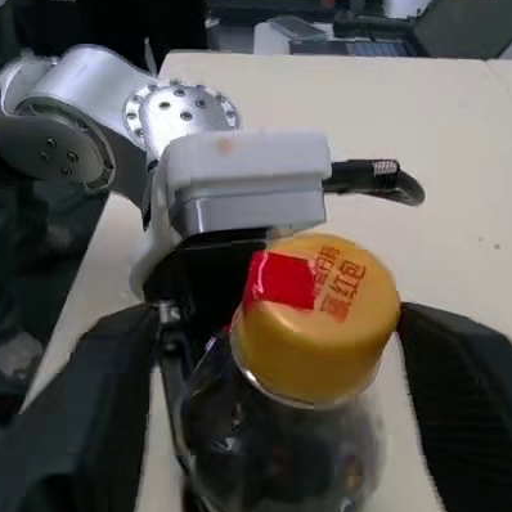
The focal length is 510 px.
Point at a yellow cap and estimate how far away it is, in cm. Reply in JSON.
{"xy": [310, 354], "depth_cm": 8.5}
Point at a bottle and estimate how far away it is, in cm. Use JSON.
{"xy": [278, 427], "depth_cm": 10.4}
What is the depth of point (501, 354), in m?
0.073
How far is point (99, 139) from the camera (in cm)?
22.1
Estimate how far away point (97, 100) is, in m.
0.220
